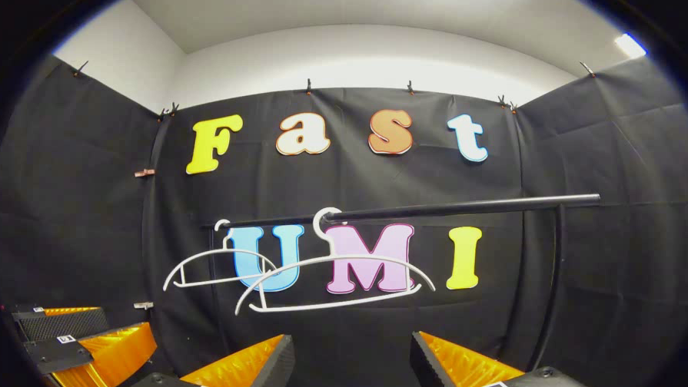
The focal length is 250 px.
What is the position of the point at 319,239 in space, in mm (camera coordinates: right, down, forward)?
(-100, 208, 977)

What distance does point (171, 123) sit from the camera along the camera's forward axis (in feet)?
3.519

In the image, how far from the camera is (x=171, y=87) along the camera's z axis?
4.455 ft

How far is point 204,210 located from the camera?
99.2 centimetres

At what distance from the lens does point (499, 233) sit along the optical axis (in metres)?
0.955

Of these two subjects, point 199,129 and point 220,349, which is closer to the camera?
point 220,349

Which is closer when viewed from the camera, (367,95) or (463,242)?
(463,242)

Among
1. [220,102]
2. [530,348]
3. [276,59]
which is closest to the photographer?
[530,348]

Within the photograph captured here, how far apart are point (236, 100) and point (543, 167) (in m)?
1.654

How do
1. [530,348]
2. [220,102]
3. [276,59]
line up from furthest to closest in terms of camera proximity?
1. [276,59]
2. [220,102]
3. [530,348]

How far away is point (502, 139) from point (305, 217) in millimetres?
1260

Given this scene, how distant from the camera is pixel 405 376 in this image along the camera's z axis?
805 millimetres

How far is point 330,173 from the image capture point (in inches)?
41.34

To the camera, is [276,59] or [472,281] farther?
[276,59]

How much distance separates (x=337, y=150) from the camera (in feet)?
3.553

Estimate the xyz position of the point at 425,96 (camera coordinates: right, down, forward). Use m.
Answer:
(0.445, -0.632, 1.237)

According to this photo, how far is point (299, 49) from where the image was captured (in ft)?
4.911

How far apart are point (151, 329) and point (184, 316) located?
0.262m

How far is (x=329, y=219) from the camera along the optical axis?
1.396ft

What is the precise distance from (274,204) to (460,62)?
1720mm

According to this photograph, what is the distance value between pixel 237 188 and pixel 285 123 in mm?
409

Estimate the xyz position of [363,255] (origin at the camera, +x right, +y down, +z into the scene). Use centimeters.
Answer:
(3.6, 12.4, 42.5)

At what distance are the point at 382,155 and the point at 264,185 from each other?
539 millimetres
